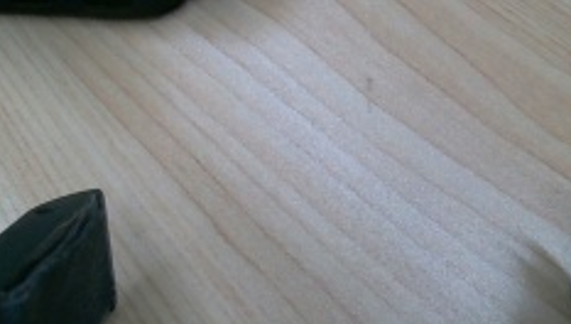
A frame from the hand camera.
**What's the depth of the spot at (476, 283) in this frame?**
10.0 cm

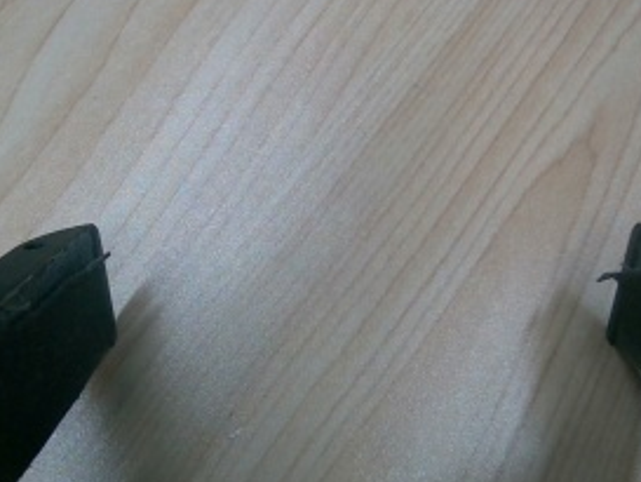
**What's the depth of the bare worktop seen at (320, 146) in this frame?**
11.2 cm

